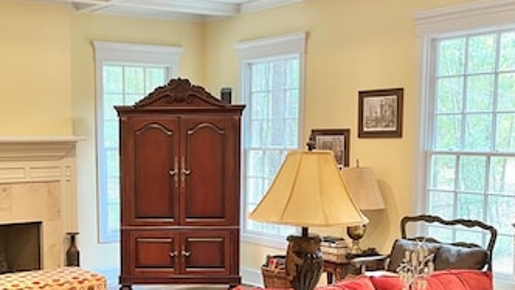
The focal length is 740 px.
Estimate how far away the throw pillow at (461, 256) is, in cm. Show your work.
Opposite edges: (433, 256), (490, 256)
True span ≈ 37.5 cm
Span in pixels = 490 - 433 = 57 px
Depth = focal length · true span / span in pixels = 740 · 37.5 / 57 = 486.8 cm
